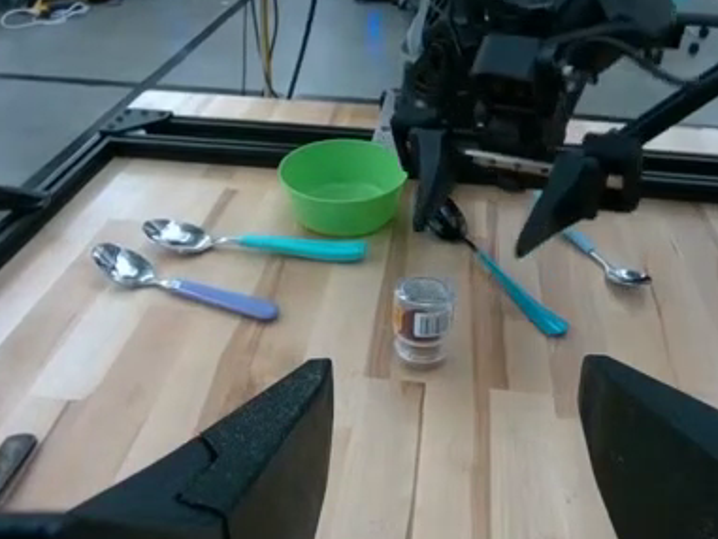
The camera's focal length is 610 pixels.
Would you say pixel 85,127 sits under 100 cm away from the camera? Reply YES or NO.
NO.

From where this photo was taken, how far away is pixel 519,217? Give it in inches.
~22.8 in.

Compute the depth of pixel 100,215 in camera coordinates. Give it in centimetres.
~58.9 cm.

